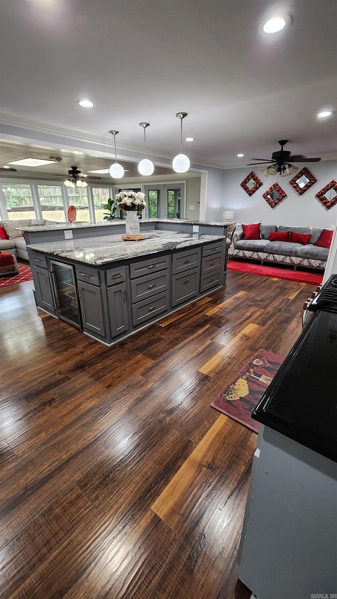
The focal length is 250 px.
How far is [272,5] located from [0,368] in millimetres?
3236

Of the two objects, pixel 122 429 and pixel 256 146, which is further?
pixel 256 146

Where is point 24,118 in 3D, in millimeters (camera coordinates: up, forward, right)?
(2376, 3316, -1889)

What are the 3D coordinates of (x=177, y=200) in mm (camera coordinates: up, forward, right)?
(3450, 8812, 321)

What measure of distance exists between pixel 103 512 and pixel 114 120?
4.16 metres

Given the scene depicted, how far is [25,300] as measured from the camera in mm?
3879

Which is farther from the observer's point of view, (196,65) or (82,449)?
(196,65)

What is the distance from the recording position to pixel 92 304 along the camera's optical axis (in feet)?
8.46

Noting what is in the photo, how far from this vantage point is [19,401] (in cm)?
192

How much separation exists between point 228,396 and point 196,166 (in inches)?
238

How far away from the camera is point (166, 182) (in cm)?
893

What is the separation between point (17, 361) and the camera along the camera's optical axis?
7.86ft

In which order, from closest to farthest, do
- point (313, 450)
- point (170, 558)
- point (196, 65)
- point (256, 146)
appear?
point (313, 450)
point (170, 558)
point (196, 65)
point (256, 146)

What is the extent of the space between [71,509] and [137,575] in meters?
0.42

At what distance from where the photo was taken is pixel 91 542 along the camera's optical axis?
43.9 inches

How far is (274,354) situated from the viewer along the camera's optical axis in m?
2.46

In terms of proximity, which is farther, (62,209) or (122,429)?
(62,209)

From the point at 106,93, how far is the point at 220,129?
1.97 metres

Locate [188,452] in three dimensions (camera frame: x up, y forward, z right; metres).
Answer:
(-0.92, 1.52, 0.12)

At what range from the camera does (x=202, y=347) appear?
261 cm

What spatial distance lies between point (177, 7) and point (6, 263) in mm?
4887

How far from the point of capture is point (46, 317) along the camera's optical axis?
3.27m

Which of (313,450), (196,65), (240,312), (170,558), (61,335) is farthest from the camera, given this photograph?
(240,312)
